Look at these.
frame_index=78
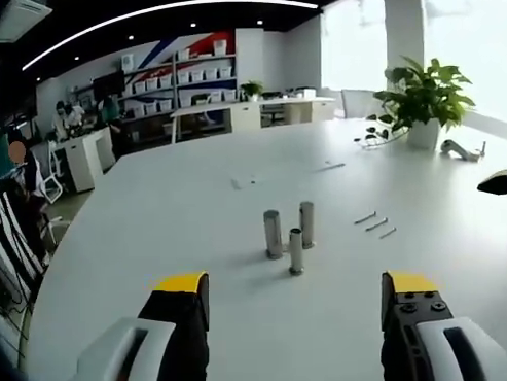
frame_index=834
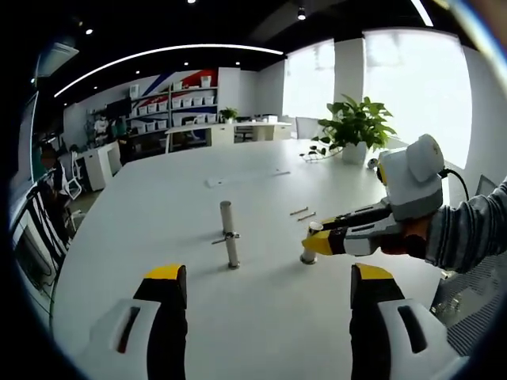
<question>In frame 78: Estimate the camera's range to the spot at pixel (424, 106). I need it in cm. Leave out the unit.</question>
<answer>53.8</answer>
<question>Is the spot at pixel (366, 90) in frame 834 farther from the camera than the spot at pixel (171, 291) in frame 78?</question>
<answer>yes</answer>
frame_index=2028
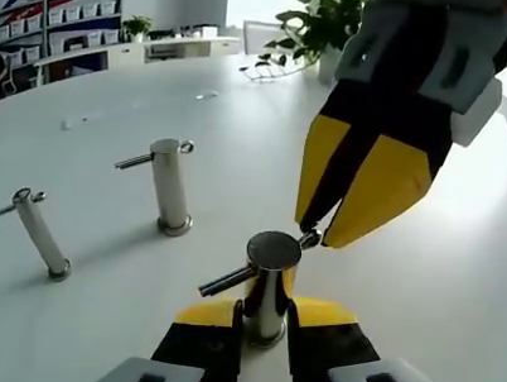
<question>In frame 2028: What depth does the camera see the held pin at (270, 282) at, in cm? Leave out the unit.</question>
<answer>9.3</answer>
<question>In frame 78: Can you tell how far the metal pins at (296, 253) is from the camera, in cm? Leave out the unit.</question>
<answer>23.7</answer>
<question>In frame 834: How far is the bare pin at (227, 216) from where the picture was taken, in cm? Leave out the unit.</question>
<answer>28.1</answer>
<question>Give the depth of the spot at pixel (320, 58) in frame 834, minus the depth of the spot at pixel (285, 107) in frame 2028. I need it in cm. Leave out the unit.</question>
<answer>207.9</answer>
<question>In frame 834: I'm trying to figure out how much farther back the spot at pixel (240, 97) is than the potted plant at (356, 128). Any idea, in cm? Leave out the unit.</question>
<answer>405.0</answer>
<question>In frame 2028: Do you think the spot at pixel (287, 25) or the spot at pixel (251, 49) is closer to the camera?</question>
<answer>spot at pixel (287, 25)</answer>
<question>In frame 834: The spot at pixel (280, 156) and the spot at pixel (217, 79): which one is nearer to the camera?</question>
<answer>spot at pixel (280, 156)</answer>
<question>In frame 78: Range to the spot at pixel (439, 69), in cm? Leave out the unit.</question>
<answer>46.4</answer>
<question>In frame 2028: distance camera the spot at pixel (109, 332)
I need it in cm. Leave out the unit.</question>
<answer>11.5</answer>
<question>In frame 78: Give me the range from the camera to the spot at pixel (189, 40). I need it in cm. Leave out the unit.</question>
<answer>429.2</answer>
